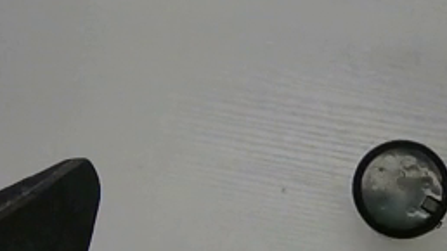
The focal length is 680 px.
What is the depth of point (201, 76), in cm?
40.0
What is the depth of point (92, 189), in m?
0.150
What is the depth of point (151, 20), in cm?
41.0
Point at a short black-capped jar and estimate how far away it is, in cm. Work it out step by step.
Location: (399, 191)
Edges: (402, 141), (402, 237)
Span in the image = 237 - 141 = 96 px
Real span ≈ 3.9 cm
Depth = focal length × real span / span in the image = 680 × 3.9 / 96 = 27.6 cm
